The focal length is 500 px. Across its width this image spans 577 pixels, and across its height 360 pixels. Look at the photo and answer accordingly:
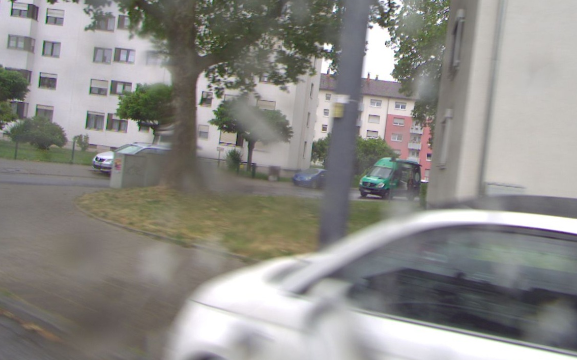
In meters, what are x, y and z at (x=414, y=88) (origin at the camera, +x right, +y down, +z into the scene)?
(9.37, -6.52, 36.13)

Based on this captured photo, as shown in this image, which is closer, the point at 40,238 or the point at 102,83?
the point at 40,238

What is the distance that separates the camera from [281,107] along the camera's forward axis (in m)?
43.9

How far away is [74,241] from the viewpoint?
25.6 ft

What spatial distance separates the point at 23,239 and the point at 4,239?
0.21m

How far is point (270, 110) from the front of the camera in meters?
44.2

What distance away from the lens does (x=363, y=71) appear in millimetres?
6895

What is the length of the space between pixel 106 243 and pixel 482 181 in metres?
6.95

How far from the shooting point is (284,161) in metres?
43.8

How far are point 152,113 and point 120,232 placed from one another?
23301 mm

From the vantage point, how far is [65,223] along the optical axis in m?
9.12

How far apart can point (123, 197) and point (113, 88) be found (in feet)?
118

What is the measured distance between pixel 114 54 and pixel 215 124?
15.0 m

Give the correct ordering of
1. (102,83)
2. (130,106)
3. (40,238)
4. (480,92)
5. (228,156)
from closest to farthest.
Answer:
1. (40,238)
2. (480,92)
3. (130,106)
4. (228,156)
5. (102,83)

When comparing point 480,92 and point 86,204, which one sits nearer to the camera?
point 480,92

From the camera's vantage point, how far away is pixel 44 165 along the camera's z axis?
25.0 m

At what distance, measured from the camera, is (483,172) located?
9.89 meters

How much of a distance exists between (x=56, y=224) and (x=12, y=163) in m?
17.0

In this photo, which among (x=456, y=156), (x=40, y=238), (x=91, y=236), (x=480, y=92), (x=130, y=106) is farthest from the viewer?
(x=130, y=106)

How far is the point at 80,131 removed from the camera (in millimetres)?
47752

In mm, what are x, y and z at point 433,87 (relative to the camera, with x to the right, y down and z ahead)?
(10654, -6555, 35641)

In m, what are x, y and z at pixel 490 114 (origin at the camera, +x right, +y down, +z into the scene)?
(4.17, -1.31, 9.89)

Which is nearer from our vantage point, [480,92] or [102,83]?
[480,92]
